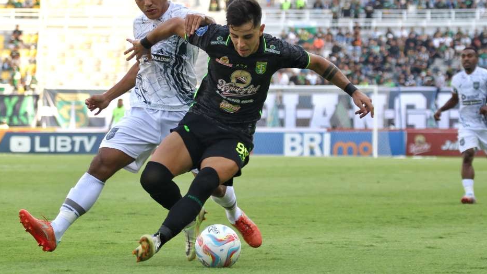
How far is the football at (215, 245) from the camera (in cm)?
1208.6
